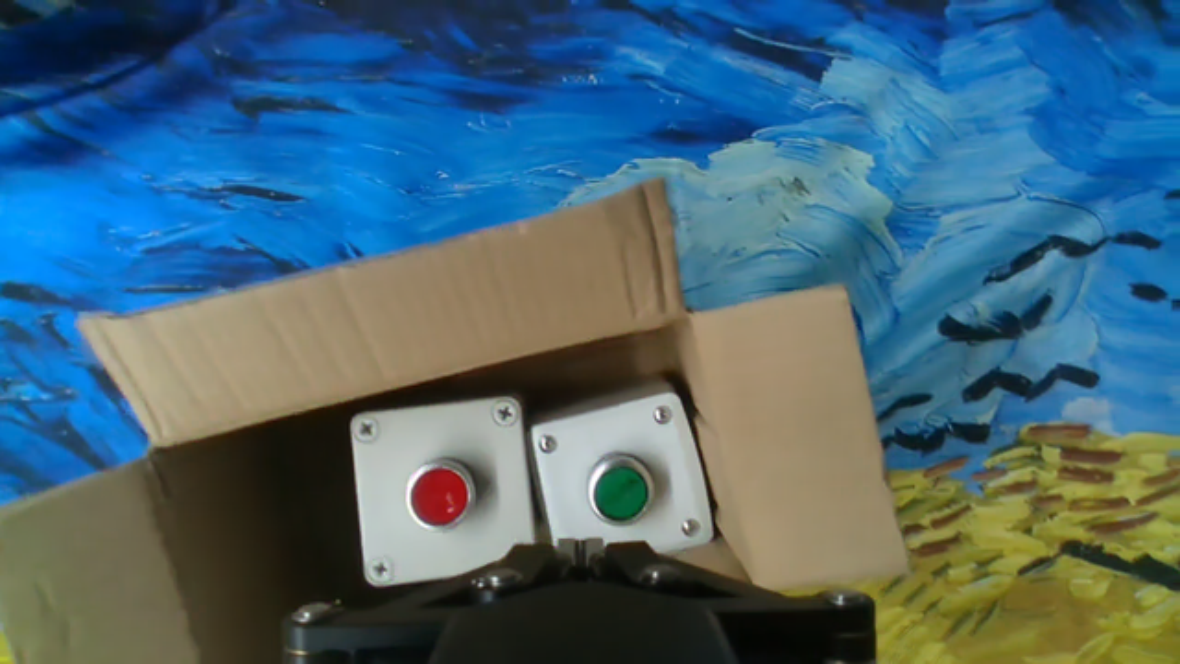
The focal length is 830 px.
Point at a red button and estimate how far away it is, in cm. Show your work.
Pixel: (439, 497)
Endpoints: (410, 497), (471, 497)
Span in pixels = 471 − 410 = 61 px
Physical span ≈ 2.5 cm
Depth = focal length × physical span ÷ span in pixels = 830 × 2.5 ÷ 61 = 34.0 cm
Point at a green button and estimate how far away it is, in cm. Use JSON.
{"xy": [620, 489], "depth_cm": 35.9}
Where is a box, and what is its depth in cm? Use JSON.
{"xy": [408, 316], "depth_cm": 29.1}
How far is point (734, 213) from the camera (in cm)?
44.9
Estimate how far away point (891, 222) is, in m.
0.448
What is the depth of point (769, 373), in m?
0.305
